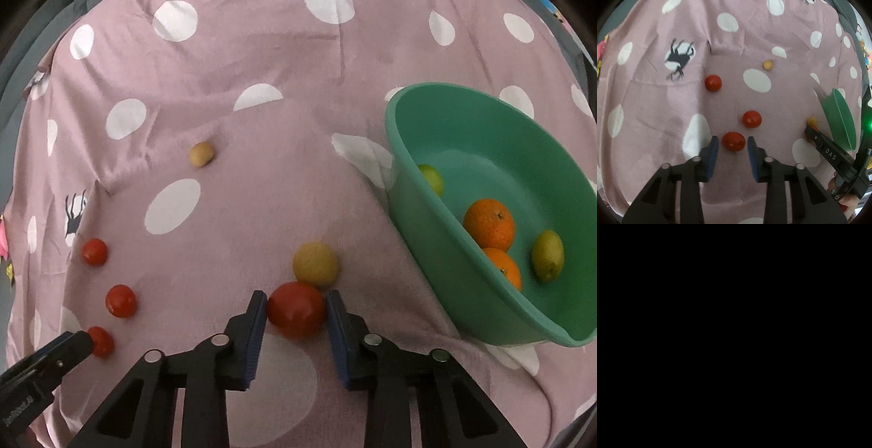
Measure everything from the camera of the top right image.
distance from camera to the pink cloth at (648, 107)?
0.13 metres.

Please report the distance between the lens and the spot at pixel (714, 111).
0.16 metres.

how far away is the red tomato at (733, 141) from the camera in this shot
0.13 metres.

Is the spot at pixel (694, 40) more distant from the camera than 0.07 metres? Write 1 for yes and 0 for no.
1

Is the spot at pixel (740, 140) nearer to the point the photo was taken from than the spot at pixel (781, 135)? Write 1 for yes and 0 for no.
1

